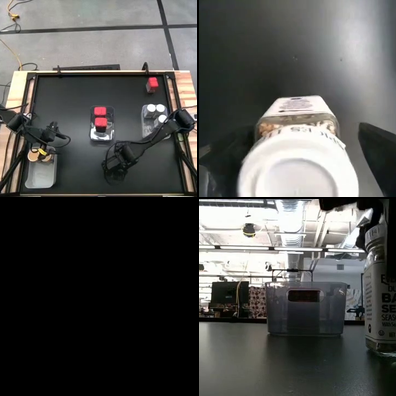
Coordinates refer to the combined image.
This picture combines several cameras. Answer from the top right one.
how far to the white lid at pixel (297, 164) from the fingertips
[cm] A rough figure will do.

5 centimetres.

